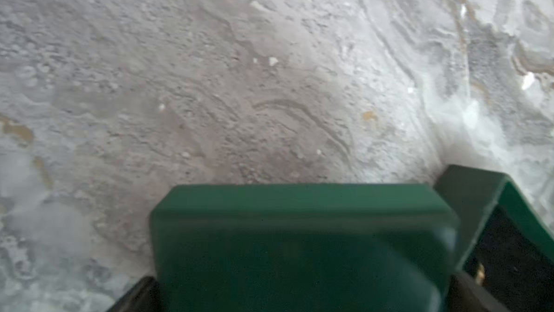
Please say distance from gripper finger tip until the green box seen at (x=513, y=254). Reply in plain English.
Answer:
Distance from the fingertips to the green box seen at (x=513, y=254): 138 mm.
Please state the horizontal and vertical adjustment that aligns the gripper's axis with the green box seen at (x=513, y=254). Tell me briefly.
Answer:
It's 114 mm right and 55 mm down.
